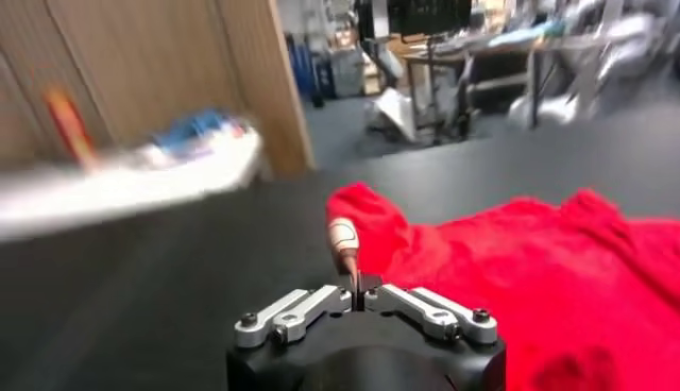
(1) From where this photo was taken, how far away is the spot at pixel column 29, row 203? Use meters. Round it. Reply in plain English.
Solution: 0.74 m from the camera.
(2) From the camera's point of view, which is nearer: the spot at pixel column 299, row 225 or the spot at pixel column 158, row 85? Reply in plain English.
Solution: The spot at pixel column 299, row 225, I think.
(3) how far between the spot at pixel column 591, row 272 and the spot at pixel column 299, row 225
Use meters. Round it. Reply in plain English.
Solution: approx 0.28 m
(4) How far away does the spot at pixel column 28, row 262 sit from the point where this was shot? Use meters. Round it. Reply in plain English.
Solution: Depth: 0.46 m.
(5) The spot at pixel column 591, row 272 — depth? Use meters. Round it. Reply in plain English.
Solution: Estimated at 0.25 m.
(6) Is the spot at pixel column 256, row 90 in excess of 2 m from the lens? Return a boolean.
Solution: false
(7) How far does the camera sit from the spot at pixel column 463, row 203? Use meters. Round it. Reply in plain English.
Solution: Somewhere near 0.39 m.
